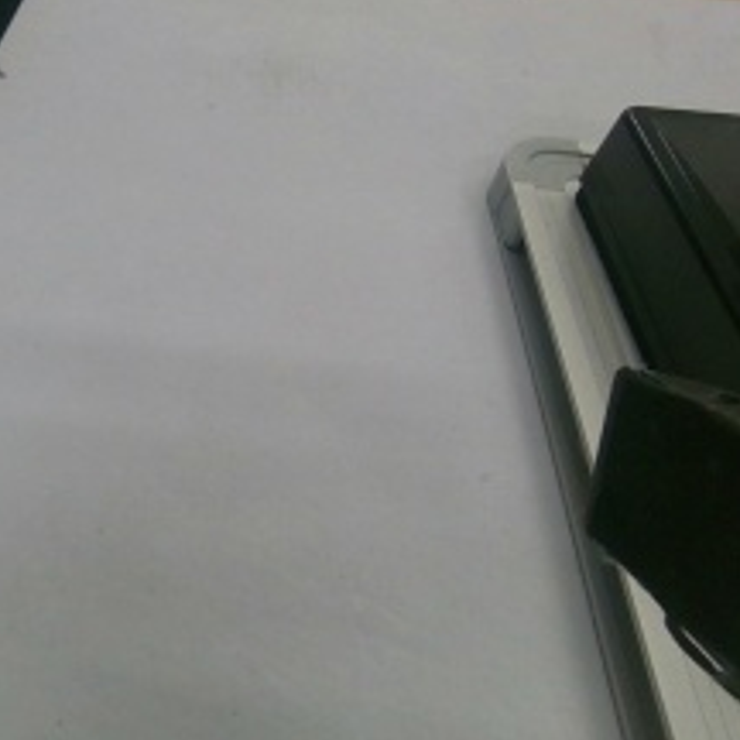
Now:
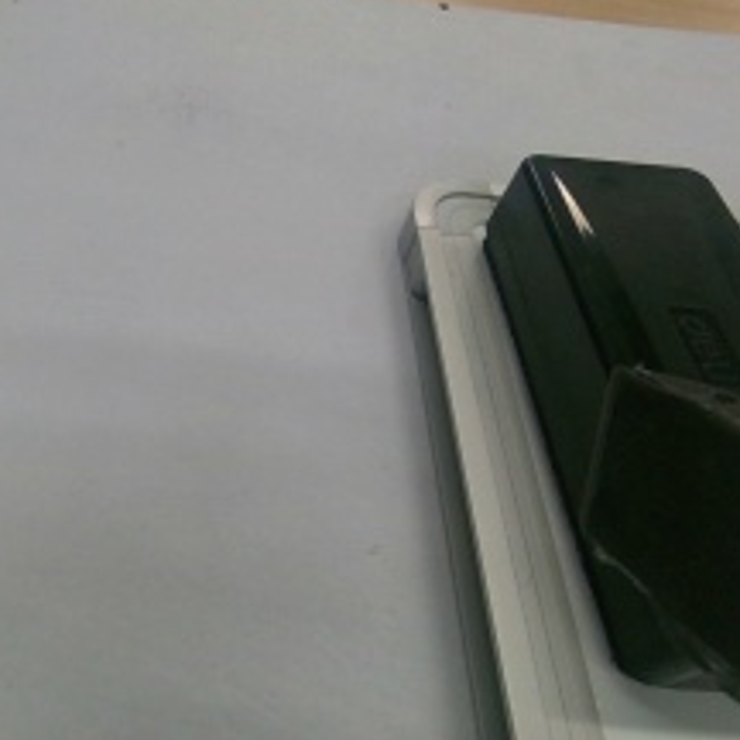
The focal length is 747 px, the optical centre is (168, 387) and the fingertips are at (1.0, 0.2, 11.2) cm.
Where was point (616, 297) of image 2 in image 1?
[727, 235]
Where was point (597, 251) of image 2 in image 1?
[704, 194]
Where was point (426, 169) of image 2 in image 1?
[511, 131]
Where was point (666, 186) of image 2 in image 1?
out of view
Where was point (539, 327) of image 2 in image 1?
[638, 269]
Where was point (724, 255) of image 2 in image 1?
out of view
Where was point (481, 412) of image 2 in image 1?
[588, 352]
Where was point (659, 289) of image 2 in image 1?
out of view
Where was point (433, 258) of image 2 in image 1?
[528, 209]
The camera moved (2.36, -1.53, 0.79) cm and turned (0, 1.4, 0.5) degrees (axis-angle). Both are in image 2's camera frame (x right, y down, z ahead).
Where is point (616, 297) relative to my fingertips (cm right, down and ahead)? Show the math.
Same point in image 1: (727, 235)
Lens distortion: small
With the camera's turn undone = (727, 235) rotated by (0, -1.4, -0.5) degrees = (698, 233)
Shift in x = 698 - 616 = 82 px
Pixels from centre = 698 - 168 = 530 px
Depth = (focal length * move right - pixels from centre * move ahead) / shift = (747 * 2.36 - 530 * 0.79) / 82 = (1762.92 - 418.7) / 82 = 1344.22 / 82 = 16.4 cm
Right of the camera = (x - centre x) * depth / focal length = (616 - 168) * 16.4 / 747 = 9.8 cm
Down from the camera = (y - centre y) * depth / focal length = (297 - 387) * 16.4 / 747 = -2.0 cm
Offset = (right, down, depth) - fingertips = (9.8, -2.0, 16.4) - (1.0, 0.2, 11.2) = (8.8, -2.2, 5.2) cm
Is that point where the fingertips would close? no
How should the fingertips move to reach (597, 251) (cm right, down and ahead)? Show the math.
Same point in image 1: (704, 194)
Lens distortion: small
With the camera's turn undone = (704, 194) rotated by (0, -1.4, -0.5) degrees = (675, 193)
Shift in x = 675 - 597 = 78 px
Pixels from centre = 675 - 168 = 507 px
Depth = (focal length * move right - pixels from centre * move ahead) / shift = (747 * 2.36 - 507 * 0.79) / 78 = (1762.92 - 400.53) / 78 = 1362.39 / 78 = 17.5 cm
Right of the camera = (x - centre x) * depth / focal length = (597 - 168) * 17.5 / 747 = 10.1 cm
Down from the camera = (y - centre y) * depth / focal length = (251 - 387) * 17.5 / 747 = -3.2 cm
Offset = (right, down, depth) - fingertips = (10.1, -3.2, 17.5) - (1.0, 0.2, 11.2) = (9.1, -3.4, 6.3) cm
Is that point where the fingertips would close? no
